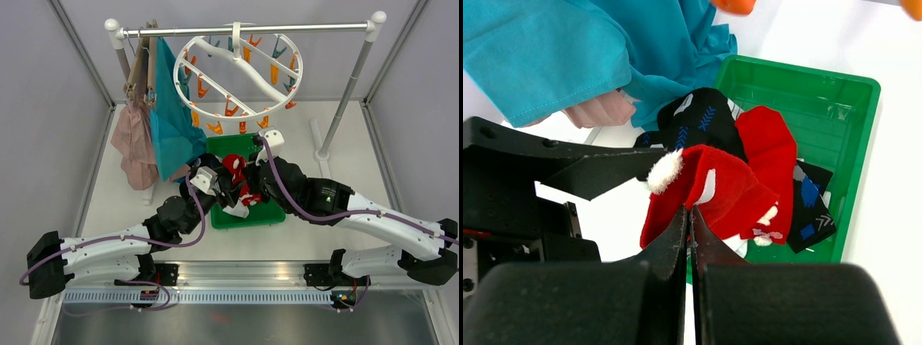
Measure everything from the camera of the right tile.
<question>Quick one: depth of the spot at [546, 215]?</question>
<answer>19.7 centimeters</answer>
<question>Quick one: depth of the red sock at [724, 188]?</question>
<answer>16.2 centimeters</answer>
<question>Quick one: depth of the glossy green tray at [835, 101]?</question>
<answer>47.3 centimeters</answer>
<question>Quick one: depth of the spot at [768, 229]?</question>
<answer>40.9 centimeters</answer>
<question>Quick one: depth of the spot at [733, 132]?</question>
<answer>44.1 centimeters</answer>
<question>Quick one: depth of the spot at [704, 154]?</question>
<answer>13.8 centimeters</answer>
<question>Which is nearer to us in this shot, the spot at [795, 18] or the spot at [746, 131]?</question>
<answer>the spot at [746, 131]</answer>
